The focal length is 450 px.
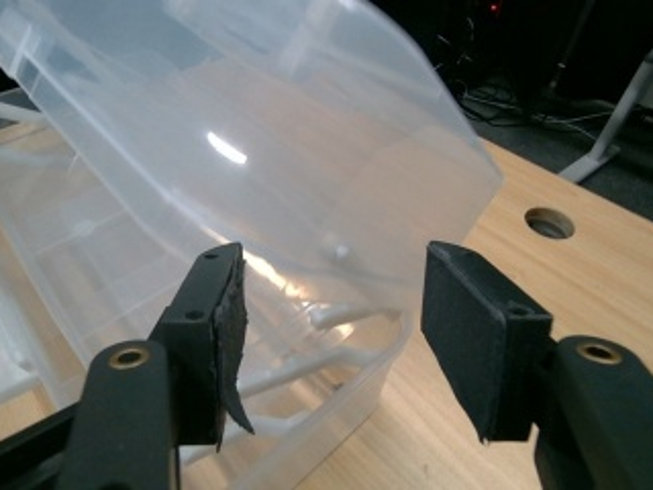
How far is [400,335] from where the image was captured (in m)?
0.254

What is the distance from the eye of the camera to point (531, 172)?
54.5cm

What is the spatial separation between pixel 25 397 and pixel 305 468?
8.32 inches

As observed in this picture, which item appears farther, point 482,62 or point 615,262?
point 482,62

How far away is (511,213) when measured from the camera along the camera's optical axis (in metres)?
0.490

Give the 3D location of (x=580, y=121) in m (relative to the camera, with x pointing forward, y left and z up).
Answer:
(1.955, -1.079, 0.527)

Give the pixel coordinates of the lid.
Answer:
(254, 123)

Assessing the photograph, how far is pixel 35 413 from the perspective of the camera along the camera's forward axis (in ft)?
0.992

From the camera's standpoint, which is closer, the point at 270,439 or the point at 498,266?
the point at 270,439

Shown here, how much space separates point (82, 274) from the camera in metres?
0.381

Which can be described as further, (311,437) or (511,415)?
(311,437)

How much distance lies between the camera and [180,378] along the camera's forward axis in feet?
0.233

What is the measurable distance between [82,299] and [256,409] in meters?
0.178

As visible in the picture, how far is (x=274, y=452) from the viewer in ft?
0.690

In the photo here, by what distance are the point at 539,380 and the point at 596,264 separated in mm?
436

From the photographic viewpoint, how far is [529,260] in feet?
1.447

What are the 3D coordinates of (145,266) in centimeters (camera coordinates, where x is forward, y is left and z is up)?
(39.9, 16.7, -2.0)

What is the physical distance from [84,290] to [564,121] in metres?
2.058
